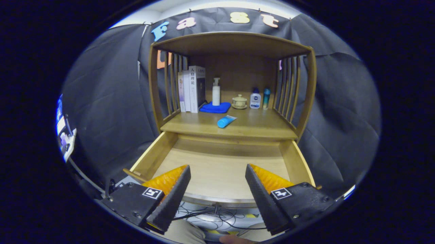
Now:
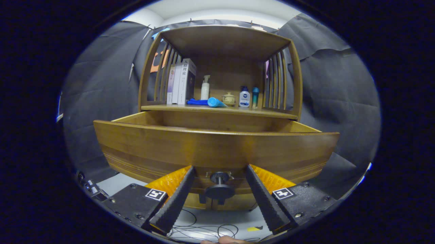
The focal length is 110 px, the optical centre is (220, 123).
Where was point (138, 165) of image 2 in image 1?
hidden
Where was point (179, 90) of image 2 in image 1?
[190, 99]
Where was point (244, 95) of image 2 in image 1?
[255, 98]
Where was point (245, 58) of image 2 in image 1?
[257, 56]
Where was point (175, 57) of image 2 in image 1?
[180, 61]
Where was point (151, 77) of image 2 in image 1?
[160, 73]
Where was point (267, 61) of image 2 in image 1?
[281, 61]
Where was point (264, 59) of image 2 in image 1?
[278, 58]
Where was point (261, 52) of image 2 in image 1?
[274, 54]
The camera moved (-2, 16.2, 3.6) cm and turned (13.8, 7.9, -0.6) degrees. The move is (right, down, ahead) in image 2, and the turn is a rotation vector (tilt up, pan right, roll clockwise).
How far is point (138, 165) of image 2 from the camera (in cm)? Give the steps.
In image 1: hidden, so can't triangulate
Depth by eye ≈ 14.5 cm
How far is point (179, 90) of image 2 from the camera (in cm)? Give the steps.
In image 1: (190, 99)
Lens distortion: too large to triangulate
Depth by eye ≈ 45.6 cm
